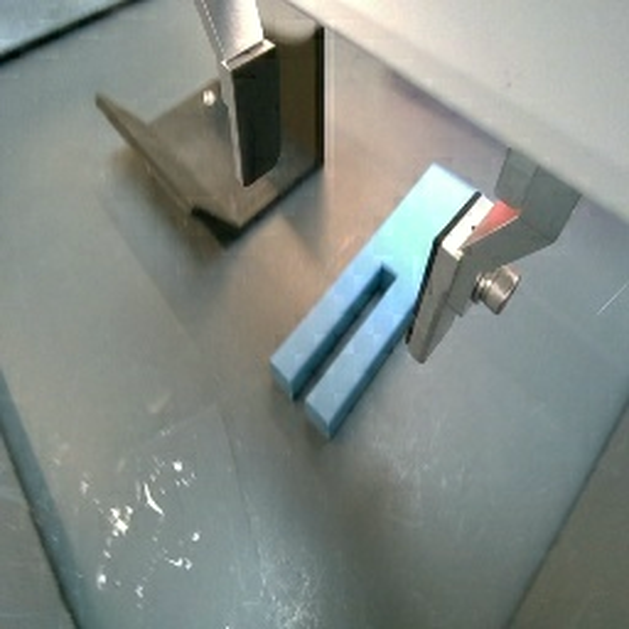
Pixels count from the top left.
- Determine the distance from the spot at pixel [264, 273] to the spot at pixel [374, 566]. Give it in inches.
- ~5.3 in.
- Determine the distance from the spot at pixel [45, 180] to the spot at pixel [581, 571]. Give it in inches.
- ~14.2 in.
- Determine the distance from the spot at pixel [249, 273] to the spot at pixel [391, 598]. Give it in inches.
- ~5.9 in.
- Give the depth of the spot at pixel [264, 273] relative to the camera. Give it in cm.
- ~23.6 cm.
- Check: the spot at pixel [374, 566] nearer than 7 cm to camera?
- No.
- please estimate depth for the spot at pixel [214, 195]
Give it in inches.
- ~10.2 in.
